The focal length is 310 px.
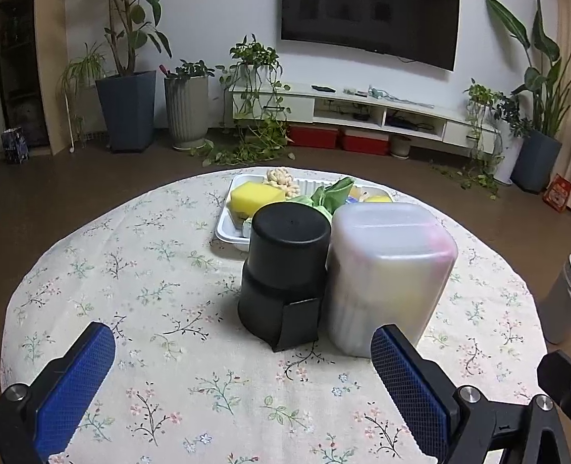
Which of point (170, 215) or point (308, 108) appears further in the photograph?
point (308, 108)

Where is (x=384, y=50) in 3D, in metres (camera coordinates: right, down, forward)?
(0.751, -1.281, 1.878)

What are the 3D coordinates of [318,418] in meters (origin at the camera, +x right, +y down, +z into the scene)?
(0.032, 0.155, 0.228)

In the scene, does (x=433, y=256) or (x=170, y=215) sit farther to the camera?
(x=170, y=215)

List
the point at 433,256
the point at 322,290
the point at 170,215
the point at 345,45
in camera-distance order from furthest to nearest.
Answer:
the point at 345,45, the point at 170,215, the point at 322,290, the point at 433,256

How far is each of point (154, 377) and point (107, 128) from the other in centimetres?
202.7

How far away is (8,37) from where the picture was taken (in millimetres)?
1282

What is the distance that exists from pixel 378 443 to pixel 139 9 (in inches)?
92.10

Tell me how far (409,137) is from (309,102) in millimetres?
829

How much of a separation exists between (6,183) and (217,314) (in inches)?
86.30

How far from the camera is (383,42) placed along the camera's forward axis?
1848 mm

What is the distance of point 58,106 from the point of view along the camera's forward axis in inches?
69.69

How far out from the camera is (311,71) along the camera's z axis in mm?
1994

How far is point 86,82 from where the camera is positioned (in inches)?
66.44

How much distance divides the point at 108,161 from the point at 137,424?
1.96 metres

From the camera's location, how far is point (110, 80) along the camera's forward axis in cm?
154.7

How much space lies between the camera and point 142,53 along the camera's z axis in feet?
5.71

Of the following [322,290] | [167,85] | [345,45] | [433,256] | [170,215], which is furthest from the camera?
[345,45]

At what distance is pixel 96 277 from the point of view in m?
0.33

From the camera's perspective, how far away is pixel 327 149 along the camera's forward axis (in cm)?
212.5

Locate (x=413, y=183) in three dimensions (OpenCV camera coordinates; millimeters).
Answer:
(811, -306, 1838)

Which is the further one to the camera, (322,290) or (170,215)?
(170,215)

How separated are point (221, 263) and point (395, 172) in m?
1.81
